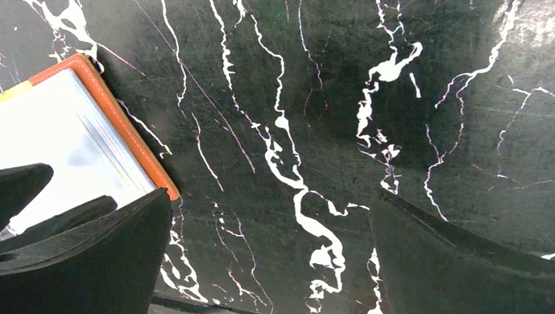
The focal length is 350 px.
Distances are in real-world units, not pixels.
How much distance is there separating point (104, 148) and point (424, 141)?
0.186 meters

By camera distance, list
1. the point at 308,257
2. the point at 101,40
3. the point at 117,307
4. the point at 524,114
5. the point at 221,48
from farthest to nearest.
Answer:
1. the point at 308,257
2. the point at 101,40
3. the point at 221,48
4. the point at 524,114
5. the point at 117,307

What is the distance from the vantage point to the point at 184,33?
163 mm

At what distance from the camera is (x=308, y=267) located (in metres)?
0.231

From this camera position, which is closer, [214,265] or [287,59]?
[287,59]

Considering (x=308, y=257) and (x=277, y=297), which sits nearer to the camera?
(x=308, y=257)

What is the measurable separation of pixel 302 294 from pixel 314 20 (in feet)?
0.622

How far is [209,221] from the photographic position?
0.239 metres

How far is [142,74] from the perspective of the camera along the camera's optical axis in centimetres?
18.6

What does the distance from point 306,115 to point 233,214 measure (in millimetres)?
93

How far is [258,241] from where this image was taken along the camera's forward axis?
233 mm

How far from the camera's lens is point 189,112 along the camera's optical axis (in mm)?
190

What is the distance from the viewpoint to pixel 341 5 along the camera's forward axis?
0.437ft

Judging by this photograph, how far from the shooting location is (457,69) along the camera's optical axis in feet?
0.435

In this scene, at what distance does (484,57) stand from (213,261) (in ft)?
0.719

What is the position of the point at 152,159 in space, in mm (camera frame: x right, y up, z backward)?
(-78, -1, -216)

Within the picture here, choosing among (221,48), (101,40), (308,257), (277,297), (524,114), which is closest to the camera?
(524,114)

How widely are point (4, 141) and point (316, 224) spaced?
21.5 cm

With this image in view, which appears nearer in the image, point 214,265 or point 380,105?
point 380,105

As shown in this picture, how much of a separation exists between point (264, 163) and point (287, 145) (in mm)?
19

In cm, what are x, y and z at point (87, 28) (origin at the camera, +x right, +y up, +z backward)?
(-10.0, 6.8, -18.0)

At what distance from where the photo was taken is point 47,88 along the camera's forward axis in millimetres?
204

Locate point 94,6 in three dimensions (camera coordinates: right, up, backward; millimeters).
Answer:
(-92, 76, -171)
